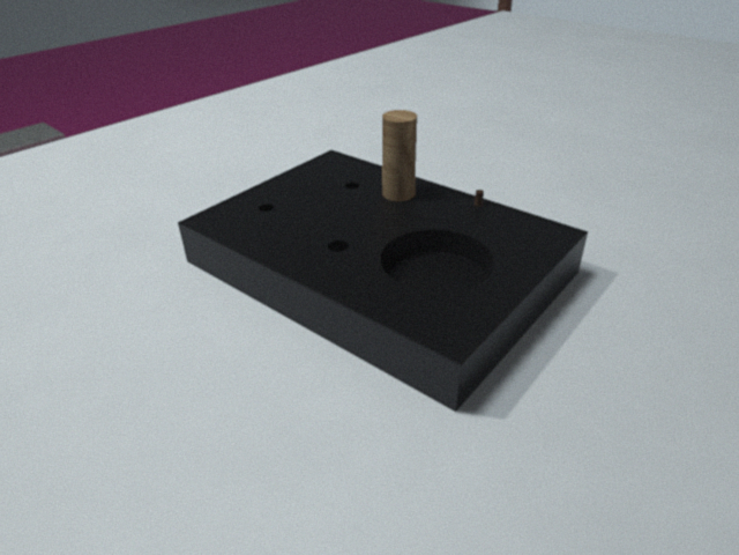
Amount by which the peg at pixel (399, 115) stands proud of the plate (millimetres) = 45 millimetres
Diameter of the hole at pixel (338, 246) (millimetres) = 10 millimetres
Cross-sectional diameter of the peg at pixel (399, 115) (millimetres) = 18 millimetres
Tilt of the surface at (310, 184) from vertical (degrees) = 90 deg
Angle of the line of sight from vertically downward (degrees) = 55 deg
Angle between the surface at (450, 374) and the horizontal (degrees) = 90 deg
